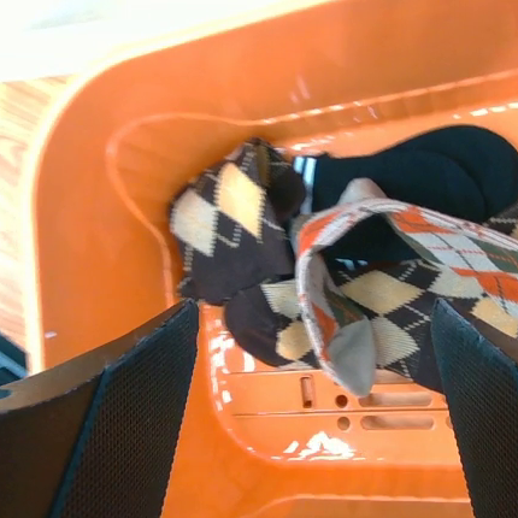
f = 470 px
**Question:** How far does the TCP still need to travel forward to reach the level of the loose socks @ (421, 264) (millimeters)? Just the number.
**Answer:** 115

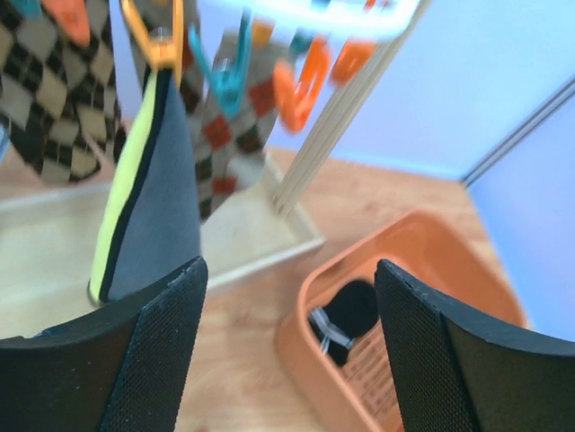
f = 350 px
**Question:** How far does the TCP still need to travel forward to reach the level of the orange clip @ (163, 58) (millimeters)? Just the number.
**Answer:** 125

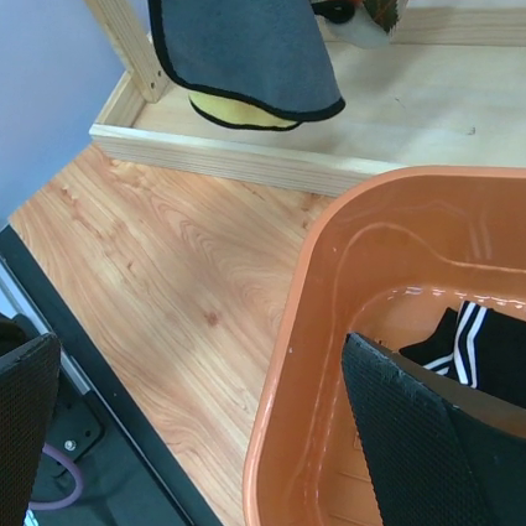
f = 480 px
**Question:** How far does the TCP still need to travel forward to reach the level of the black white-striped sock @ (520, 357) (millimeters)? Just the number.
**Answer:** 110

